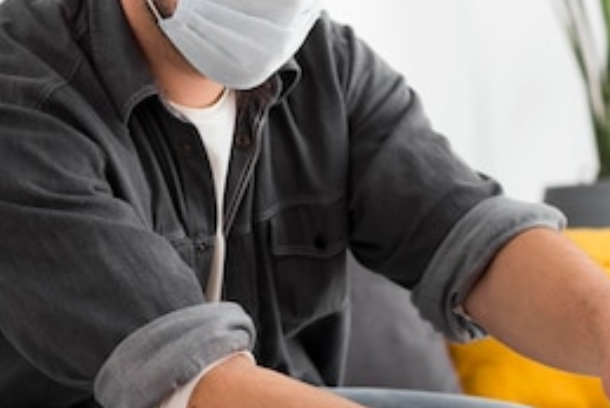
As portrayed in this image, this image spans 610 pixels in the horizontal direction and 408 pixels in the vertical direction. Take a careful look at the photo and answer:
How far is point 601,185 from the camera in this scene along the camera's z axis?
3660 mm

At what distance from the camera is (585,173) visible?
413cm

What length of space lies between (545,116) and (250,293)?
236 cm

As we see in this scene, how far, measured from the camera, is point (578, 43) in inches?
151

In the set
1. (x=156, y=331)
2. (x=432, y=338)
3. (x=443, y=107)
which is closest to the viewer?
(x=156, y=331)

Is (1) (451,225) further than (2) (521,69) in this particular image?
No

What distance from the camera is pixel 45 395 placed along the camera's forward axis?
167 centimetres

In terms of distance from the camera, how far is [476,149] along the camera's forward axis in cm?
389

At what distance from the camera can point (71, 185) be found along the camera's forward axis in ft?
5.04

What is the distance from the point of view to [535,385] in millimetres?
2742

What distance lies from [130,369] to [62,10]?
15.9 inches

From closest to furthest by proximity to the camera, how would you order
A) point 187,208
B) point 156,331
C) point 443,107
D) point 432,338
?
point 156,331
point 187,208
point 432,338
point 443,107

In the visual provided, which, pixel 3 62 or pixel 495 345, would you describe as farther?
pixel 495 345

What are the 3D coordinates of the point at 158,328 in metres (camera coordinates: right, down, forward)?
(-0.10, 0.09, 1.44)

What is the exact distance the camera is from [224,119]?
179 centimetres

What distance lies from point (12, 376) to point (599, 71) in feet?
7.94

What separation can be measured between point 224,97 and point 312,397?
1.61ft

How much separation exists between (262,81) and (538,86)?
2373 mm

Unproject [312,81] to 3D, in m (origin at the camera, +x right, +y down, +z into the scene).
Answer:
(0.01, -0.11, 1.86)

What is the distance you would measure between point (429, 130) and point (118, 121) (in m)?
0.34

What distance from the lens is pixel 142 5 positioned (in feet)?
5.66

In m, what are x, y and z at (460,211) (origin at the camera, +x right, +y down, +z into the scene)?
(0.14, 0.01, 1.79)
